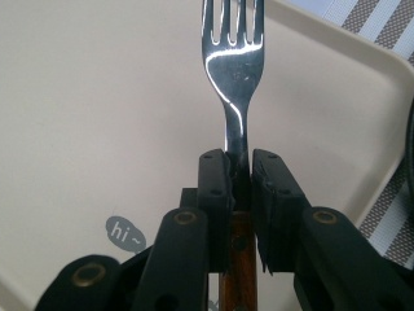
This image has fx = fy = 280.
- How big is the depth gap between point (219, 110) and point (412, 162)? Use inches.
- 1.8 inches
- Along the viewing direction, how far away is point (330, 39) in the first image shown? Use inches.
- 6.8 inches
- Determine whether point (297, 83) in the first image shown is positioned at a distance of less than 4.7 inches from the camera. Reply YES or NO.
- NO
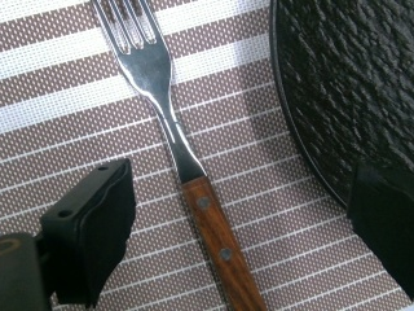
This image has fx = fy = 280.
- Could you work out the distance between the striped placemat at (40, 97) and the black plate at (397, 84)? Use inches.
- 6.6 inches
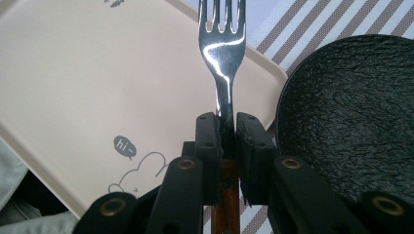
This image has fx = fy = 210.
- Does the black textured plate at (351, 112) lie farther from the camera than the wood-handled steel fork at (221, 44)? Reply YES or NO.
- YES
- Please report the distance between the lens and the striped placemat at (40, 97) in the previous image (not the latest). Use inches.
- 5.1 inches
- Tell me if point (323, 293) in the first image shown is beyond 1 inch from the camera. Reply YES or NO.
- YES
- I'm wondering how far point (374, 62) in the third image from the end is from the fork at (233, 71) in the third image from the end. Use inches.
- 4.5 inches
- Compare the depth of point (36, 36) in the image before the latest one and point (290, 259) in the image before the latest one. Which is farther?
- point (290, 259) in the image before the latest one
